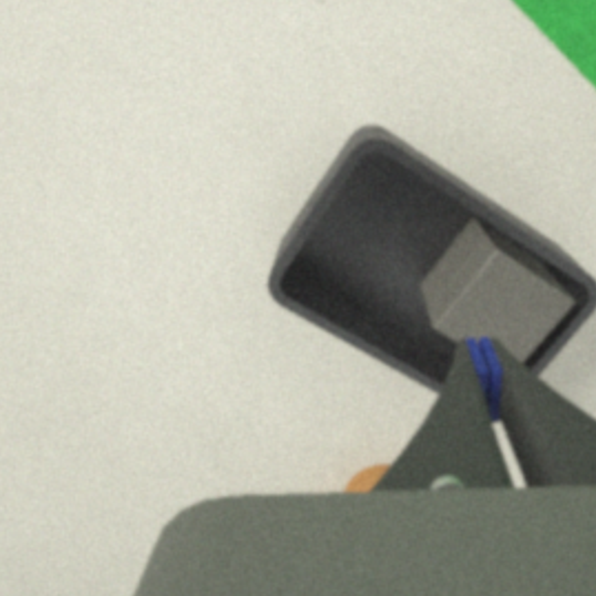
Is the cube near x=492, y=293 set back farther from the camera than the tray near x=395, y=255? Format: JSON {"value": false}
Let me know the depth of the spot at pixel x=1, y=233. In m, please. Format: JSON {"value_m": 0.204}
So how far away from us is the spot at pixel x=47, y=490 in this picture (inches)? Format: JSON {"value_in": 10.1}
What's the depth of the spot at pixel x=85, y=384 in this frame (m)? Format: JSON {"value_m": 0.231}
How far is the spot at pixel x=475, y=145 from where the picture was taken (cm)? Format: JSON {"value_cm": 17.2}
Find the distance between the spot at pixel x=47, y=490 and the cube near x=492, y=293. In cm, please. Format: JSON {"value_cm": 20.4}
